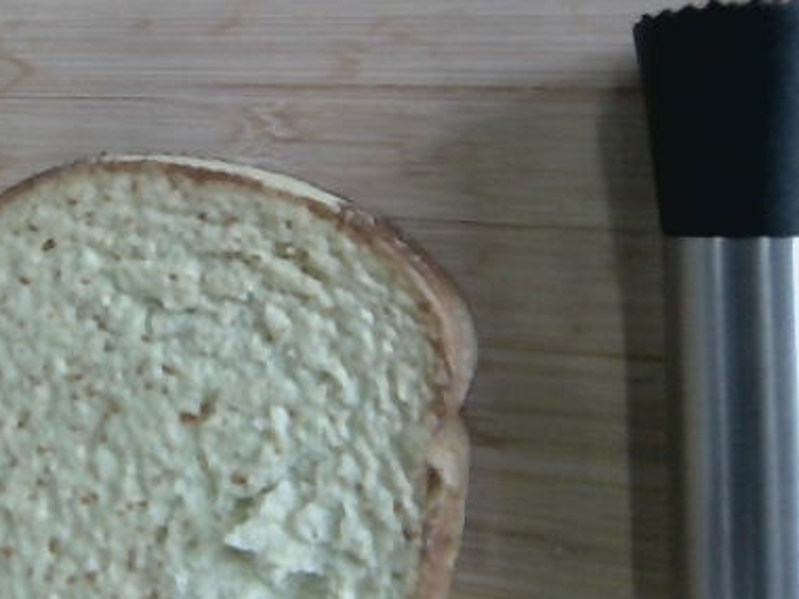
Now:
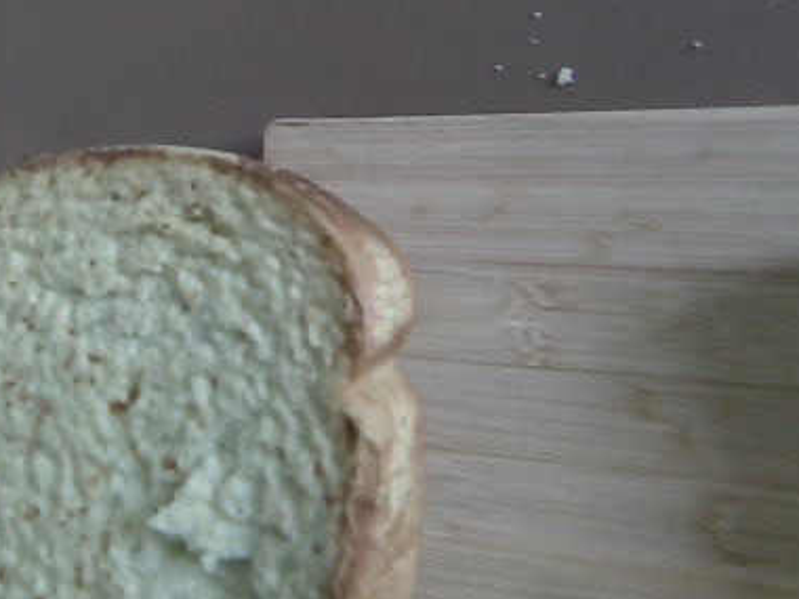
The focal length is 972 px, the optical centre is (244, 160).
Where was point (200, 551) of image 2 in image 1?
moved
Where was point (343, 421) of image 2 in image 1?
moved
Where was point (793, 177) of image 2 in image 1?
out of view
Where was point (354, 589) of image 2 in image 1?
moved
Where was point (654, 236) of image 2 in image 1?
[413, 46]
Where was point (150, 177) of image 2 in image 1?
moved
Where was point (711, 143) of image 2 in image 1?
out of view
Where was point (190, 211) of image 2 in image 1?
moved
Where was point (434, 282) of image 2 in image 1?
[155, 111]
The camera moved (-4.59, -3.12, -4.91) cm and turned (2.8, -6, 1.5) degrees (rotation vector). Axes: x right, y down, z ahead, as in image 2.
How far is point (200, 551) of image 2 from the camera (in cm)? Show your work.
Match in image 1: it moved, so can't triangulate
Depth ≈ 13.1 cm
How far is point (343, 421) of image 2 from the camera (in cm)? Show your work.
Match in image 1: it moved, so can't triangulate
Depth ≈ 12.9 cm
